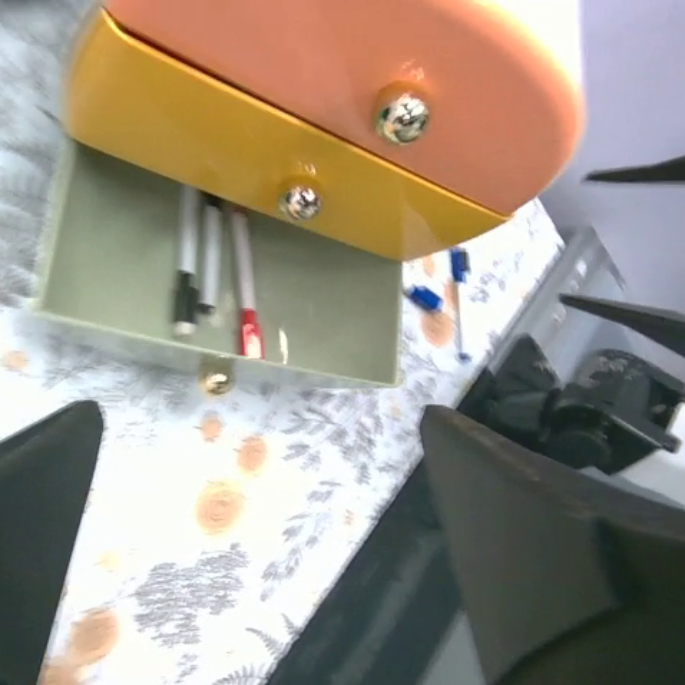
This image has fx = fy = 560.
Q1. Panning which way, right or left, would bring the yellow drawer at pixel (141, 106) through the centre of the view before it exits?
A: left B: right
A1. A

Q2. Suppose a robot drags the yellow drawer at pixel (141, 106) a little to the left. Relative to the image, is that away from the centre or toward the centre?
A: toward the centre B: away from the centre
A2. B

